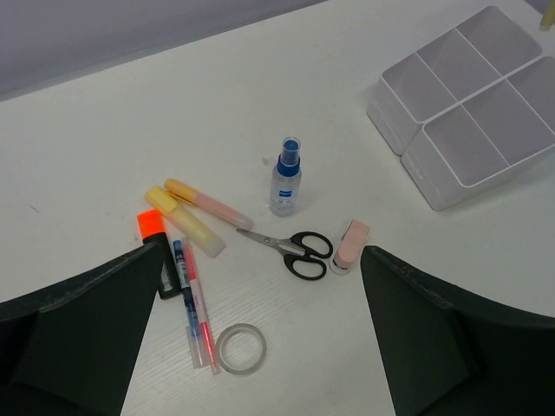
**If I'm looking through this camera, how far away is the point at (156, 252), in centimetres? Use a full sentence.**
The estimated depth of the point at (156, 252) from the camera is 14.5 cm.

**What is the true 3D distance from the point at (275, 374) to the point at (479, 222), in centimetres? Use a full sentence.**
The vector from the point at (275, 374) to the point at (479, 222) has a length of 31.8 cm.

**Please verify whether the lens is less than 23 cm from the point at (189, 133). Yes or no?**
no

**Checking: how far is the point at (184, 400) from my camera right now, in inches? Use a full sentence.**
Measured from the camera, the point at (184, 400) is 13.1 in away.

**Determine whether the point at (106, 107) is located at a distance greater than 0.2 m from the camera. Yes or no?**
yes

